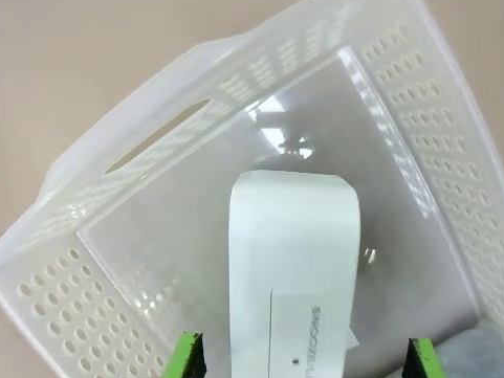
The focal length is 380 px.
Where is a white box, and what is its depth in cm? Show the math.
Location: (292, 273)
Edges: (229, 312), (351, 312)
Apparent size = 351 - 229 = 122 px
Real size ≈ 4.6 cm
Distance from the camera = focal length * real size / apparent size = 380 * 4.6 / 122 = 14.3 cm
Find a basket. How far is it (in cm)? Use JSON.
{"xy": [82, 315], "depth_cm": 18.8}
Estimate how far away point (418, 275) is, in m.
0.200
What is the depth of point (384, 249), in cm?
19.9
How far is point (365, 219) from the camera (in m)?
0.196
